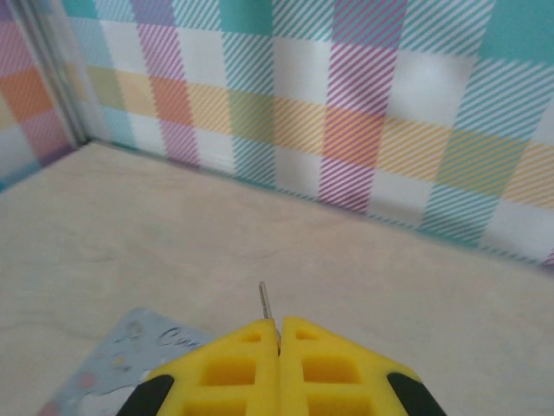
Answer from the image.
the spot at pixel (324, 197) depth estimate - 60.9 centimeters
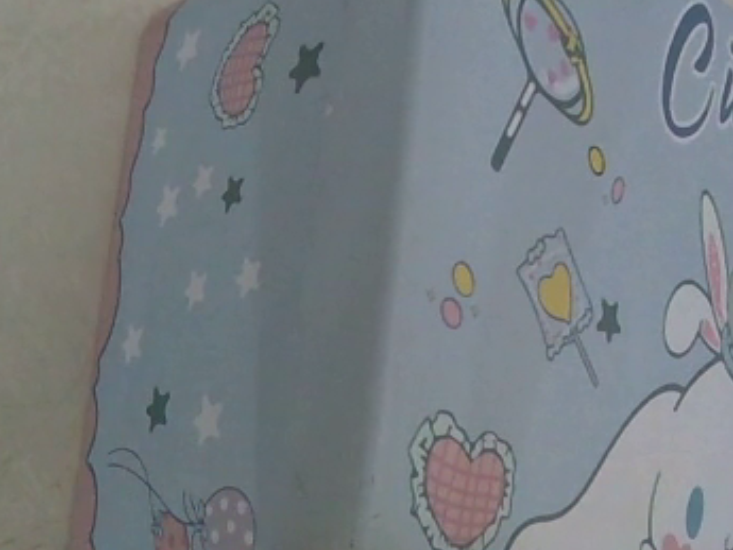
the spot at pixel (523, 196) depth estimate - 10.4 centimeters
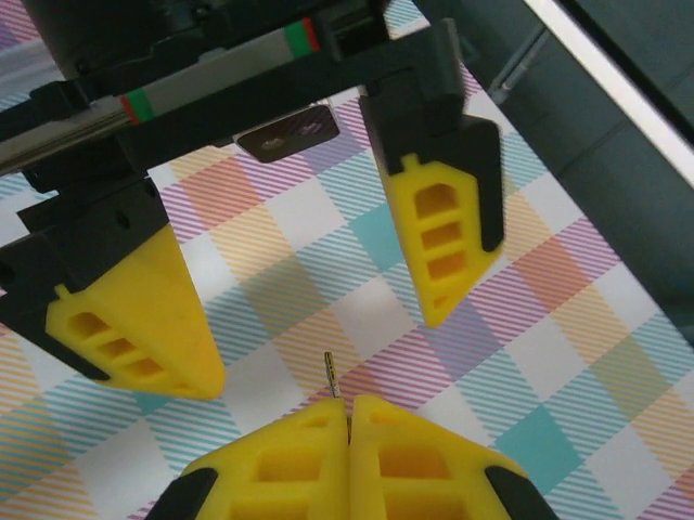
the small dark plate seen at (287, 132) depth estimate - 18.9 centimeters
